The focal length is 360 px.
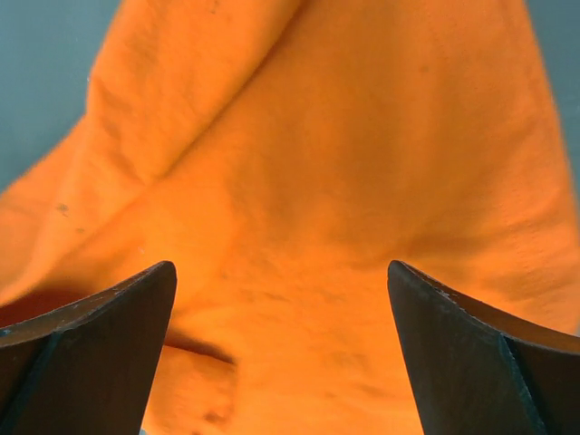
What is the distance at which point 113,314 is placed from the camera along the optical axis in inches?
3.74

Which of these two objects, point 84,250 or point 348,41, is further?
point 84,250

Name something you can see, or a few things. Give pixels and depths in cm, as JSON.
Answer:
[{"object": "orange t-shirt", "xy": [298, 226], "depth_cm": 17.6}]

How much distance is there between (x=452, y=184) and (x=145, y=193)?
0.154m

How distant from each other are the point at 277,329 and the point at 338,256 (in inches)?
2.55

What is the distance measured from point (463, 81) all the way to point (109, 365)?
0.482 feet

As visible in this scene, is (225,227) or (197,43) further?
(225,227)

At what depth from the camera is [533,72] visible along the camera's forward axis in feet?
0.397

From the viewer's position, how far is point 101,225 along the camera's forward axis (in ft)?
0.662

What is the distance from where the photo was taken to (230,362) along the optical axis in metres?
0.232

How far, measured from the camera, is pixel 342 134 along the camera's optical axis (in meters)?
0.151

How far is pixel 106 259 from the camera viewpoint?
8.76 inches

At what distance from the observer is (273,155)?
165mm

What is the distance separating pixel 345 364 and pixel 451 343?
4.61 inches

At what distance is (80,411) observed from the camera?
8.0 centimetres

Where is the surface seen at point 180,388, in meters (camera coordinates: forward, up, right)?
(0.240, -0.114, -0.074)

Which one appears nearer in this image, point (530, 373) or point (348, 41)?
point (530, 373)

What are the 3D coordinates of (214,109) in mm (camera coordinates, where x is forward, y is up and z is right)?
(155, 49, -33)
